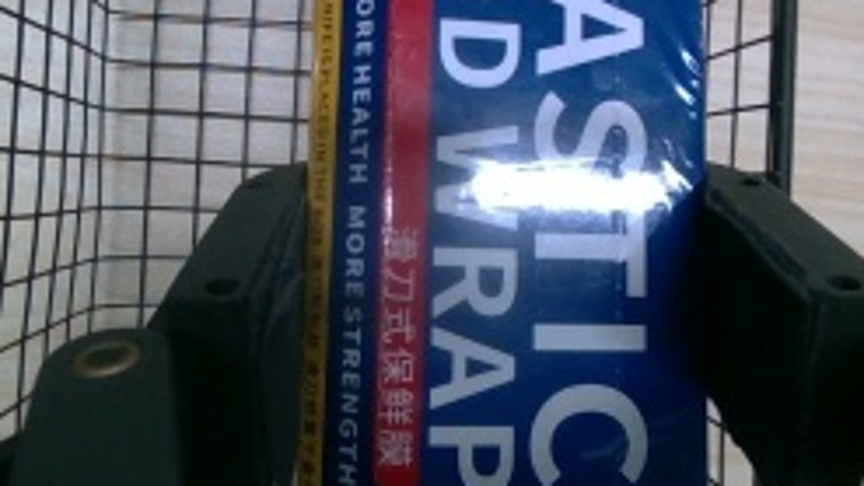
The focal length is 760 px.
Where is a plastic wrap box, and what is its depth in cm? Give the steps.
Location: (519, 103)
Opposite edges: (337, 171), (701, 171)
Apparent size = 701 - 337 = 364 px
True size ≈ 4.4 cm
Depth = focal length * true size / apparent size = 760 * 4.4 / 364 = 9.2 cm
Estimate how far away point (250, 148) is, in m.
0.209
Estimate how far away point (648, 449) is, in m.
0.087
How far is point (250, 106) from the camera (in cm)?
20.9
